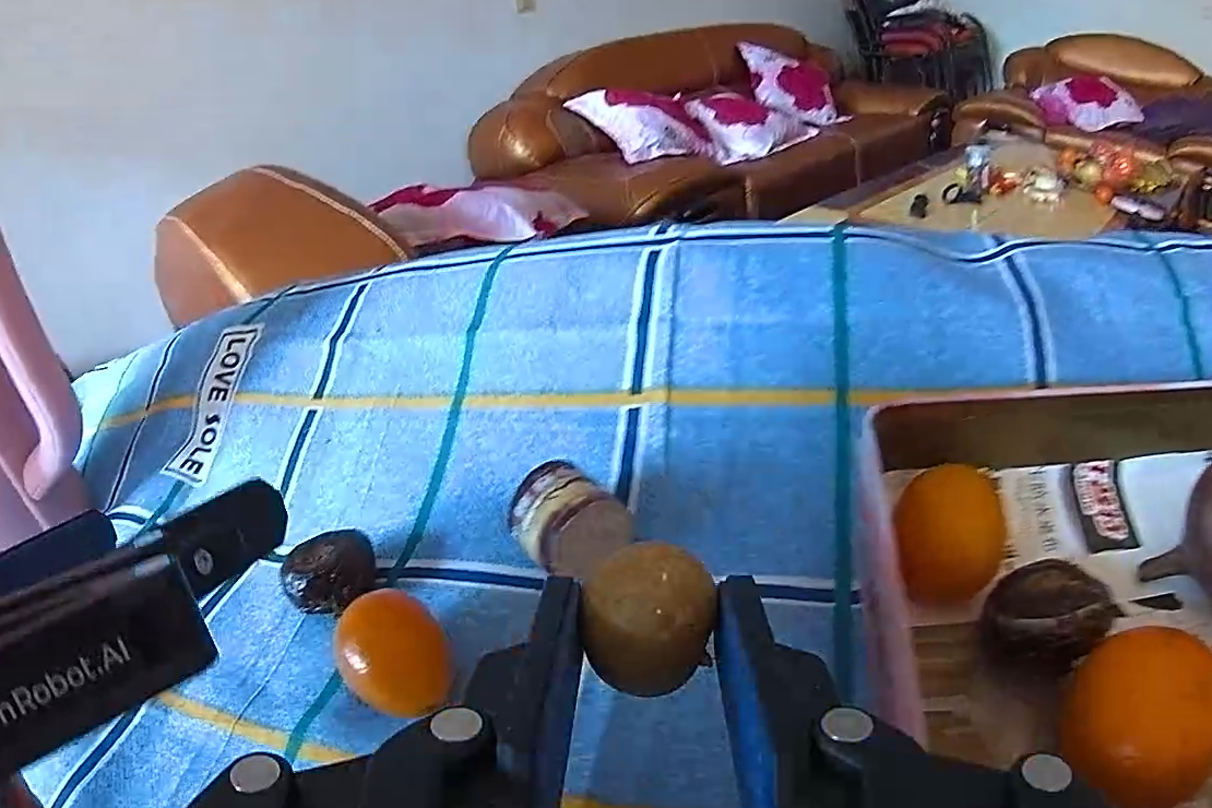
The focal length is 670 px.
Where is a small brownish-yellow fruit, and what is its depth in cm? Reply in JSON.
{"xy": [649, 615], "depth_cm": 10.7}
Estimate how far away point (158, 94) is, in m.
1.486
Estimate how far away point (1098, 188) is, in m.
1.355
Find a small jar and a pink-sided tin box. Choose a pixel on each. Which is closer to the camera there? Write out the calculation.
Small jar: at (566, 517), depth ~ 19.9 cm
Pink-sided tin box: at (886, 544), depth ~ 14.5 cm
Compare the depths: 14.5 < 19.9
Closer: pink-sided tin box
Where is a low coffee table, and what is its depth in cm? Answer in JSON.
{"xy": [1014, 205], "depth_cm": 133.5}
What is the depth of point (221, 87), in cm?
162.0
